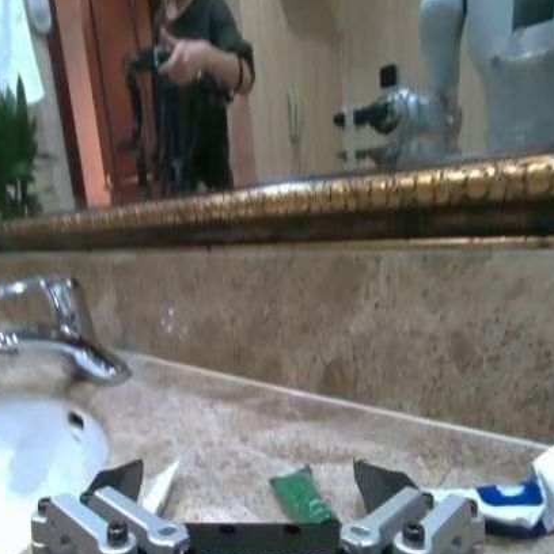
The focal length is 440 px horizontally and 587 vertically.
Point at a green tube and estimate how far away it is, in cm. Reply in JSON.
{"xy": [296, 490], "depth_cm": 34.8}
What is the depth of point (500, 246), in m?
0.350
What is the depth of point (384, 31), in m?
2.373
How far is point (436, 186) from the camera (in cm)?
36.6
